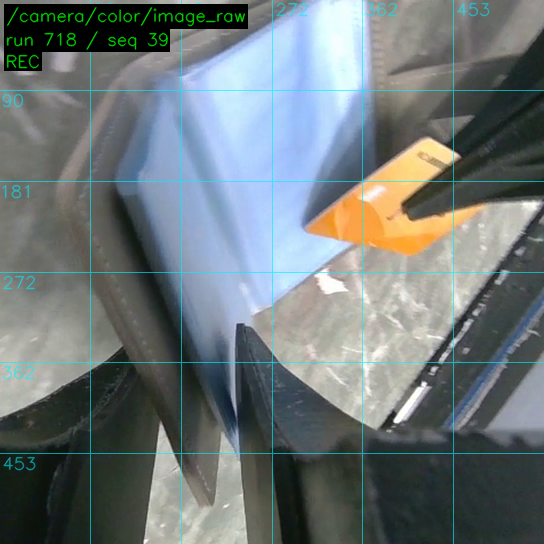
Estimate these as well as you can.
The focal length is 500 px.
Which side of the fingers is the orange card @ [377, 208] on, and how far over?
Probably 6.4 centimeters right.

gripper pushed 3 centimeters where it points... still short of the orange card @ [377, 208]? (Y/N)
Y

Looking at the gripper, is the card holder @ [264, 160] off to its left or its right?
Right, that's it.

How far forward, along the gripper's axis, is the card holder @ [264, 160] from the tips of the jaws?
It's 5.5 centimeters.

